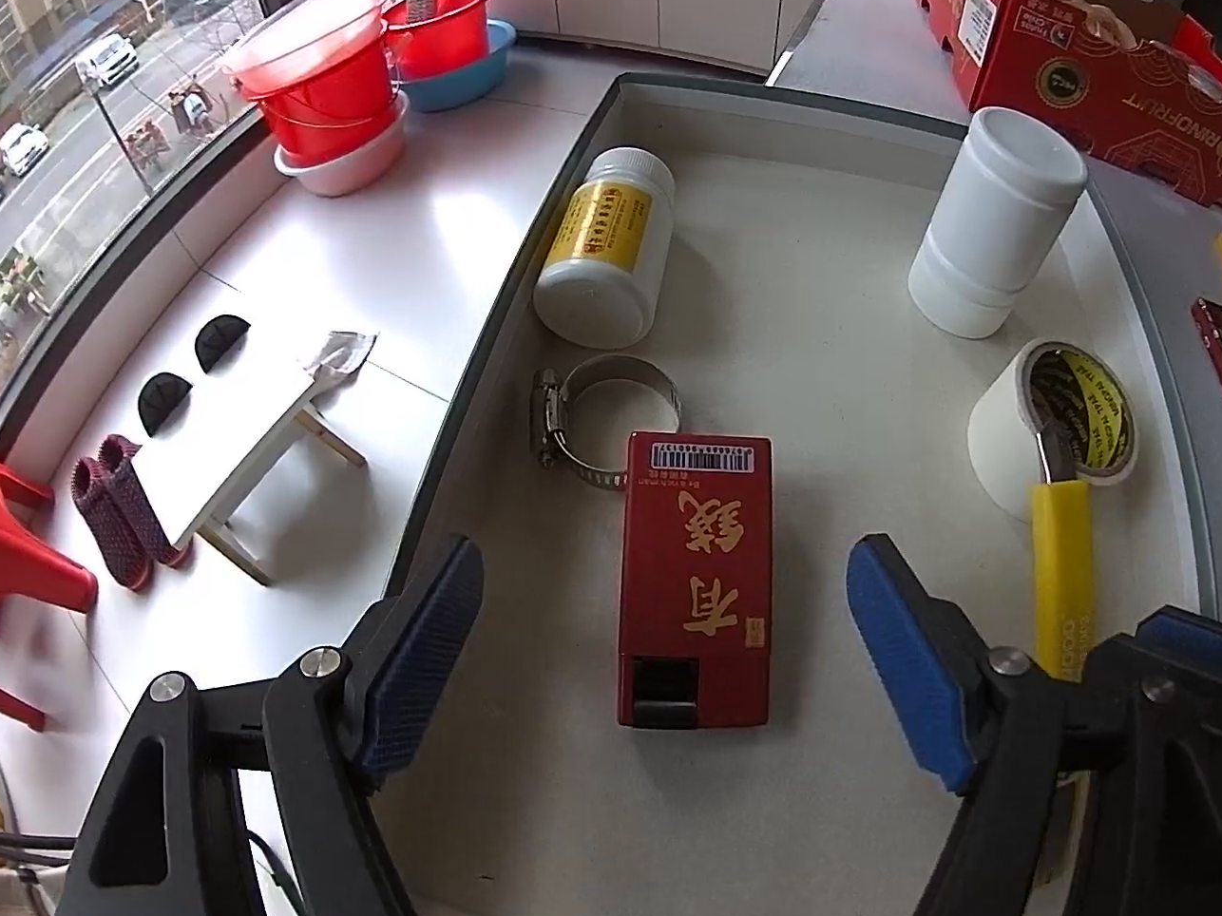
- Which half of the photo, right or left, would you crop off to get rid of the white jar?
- right
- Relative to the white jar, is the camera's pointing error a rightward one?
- no
